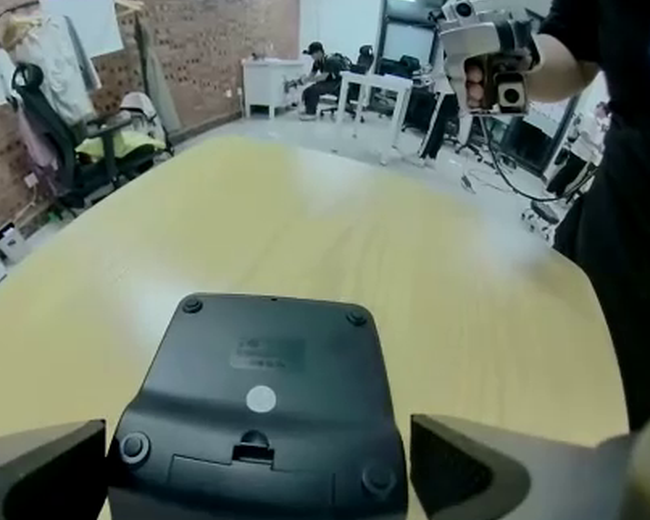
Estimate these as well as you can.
Looking through the camera, the spot at pixel (x=212, y=117) is about 2.74 meters away.
Between the spot at pixel (x=299, y=142) and the spot at pixel (x=133, y=89), the more distant from the lens is the spot at pixel (x=299, y=142).
From the lens, the spot at pixel (x=215, y=96) is about 2.64 meters away.
A straight line from the spot at pixel (x=212, y=117) to the spot at pixel (x=215, y=96) would be 0.27 meters long.
The estimated depth of the spot at pixel (x=212, y=118) from the camera is 2.75 meters.
In this image, the depth of the spot at pixel (x=400, y=168) is roughly 2.40 meters.
Looking through the camera, the spot at pixel (x=83, y=338) is about 0.12 meters away.
The segment joining the spot at pixel (x=400, y=168) and the spot at pixel (x=299, y=142) has a length of 1.07 meters.
